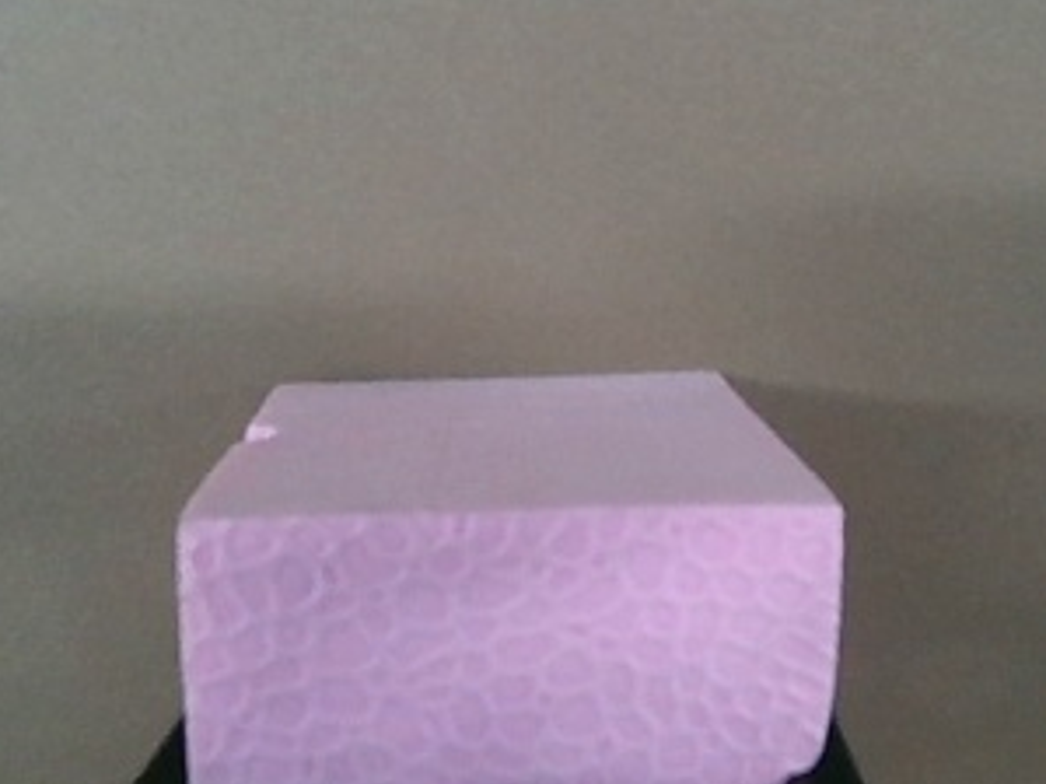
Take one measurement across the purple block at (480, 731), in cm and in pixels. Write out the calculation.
Real size ≈ 6.0 cm
Edge pixels: (190, 731), (823, 731)
Apparent size = 823 - 190 = 633 px
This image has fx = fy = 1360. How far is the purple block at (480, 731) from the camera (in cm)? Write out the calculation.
Depth = focal length * real size / apparent size = 1360 * 6.0 / 633 = 12.9 cm
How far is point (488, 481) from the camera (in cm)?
13.5
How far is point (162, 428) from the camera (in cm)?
17.7
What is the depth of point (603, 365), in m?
0.179
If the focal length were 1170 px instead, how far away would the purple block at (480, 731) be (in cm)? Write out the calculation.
Depth = focal length * real size / apparent size = 1170 * 6.0 / 633 = 11.1 cm
